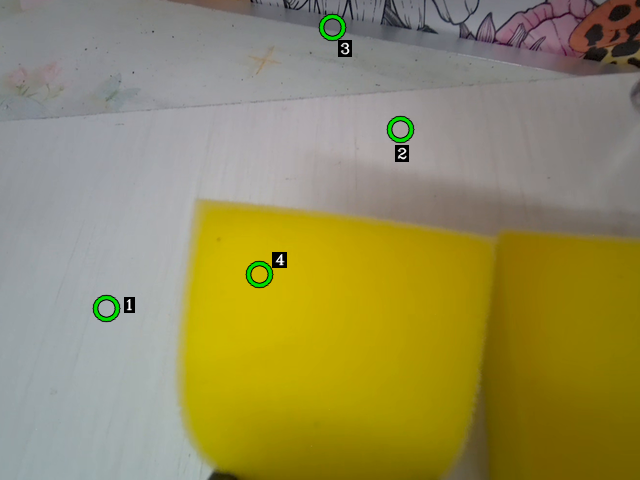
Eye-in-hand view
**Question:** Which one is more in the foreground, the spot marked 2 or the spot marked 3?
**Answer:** The spot marked 2.

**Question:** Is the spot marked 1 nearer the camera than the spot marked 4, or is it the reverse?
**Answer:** The spot marked 4.

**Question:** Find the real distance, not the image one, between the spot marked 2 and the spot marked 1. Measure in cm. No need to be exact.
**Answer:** 17 centimeters.

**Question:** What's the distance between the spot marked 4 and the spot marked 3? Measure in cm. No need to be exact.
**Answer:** 34 centimeters.

